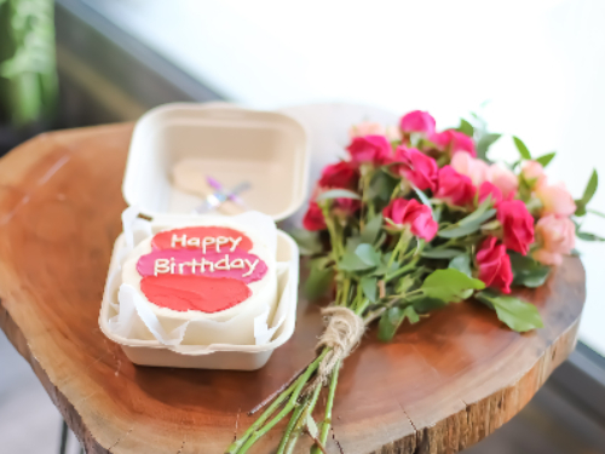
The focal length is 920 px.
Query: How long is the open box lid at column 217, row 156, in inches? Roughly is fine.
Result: 7 inches
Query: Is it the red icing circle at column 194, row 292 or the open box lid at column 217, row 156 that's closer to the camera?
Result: The red icing circle
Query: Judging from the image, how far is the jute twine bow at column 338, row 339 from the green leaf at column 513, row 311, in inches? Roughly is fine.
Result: 6 inches
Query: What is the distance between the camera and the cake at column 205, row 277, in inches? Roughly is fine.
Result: 26 inches
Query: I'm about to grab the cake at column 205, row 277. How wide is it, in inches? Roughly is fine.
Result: 4 inches
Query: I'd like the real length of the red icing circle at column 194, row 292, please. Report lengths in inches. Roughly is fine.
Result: 3 inches
